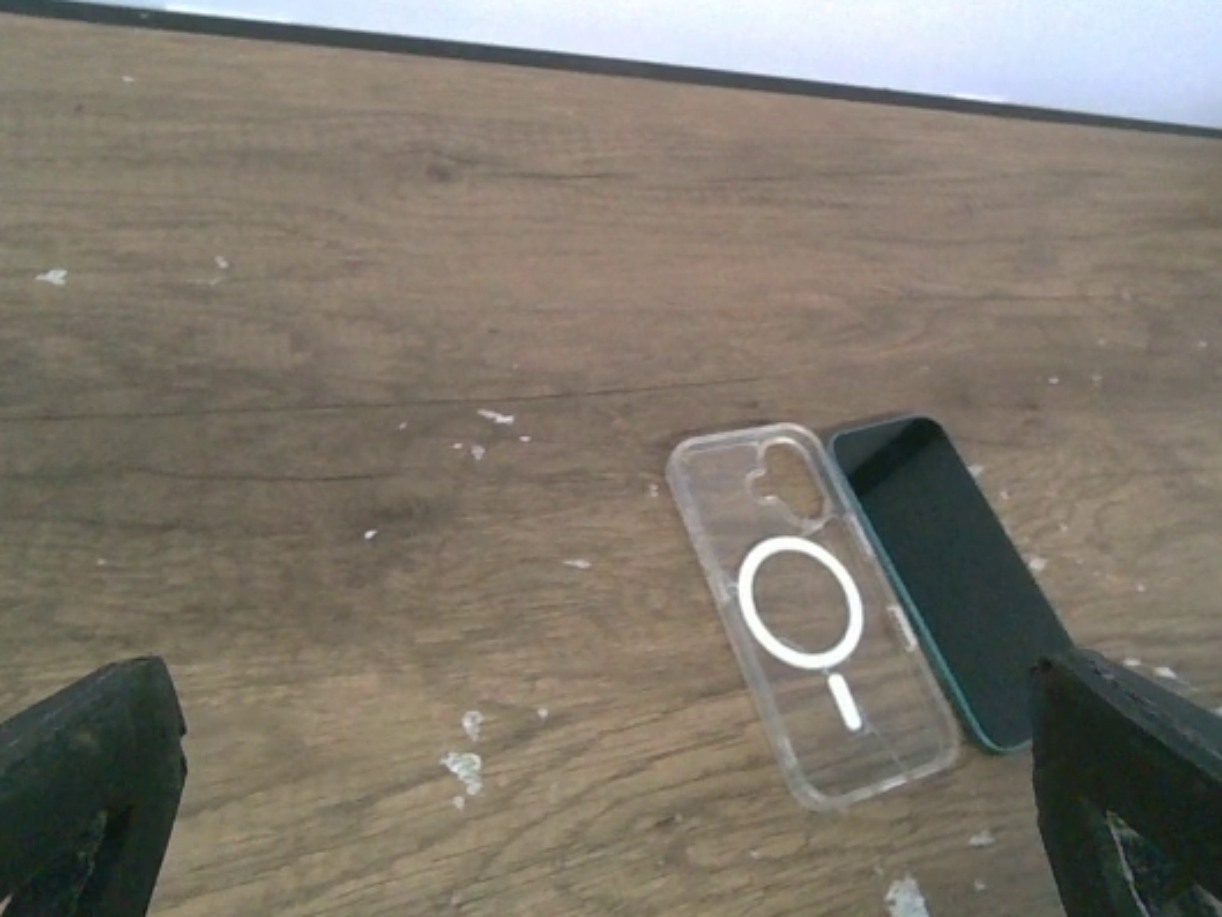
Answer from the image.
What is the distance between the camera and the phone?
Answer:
38.2 centimeters
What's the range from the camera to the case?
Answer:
35.1 centimeters
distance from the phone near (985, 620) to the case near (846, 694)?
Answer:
7.7 centimeters
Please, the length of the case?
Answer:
15.3 centimeters
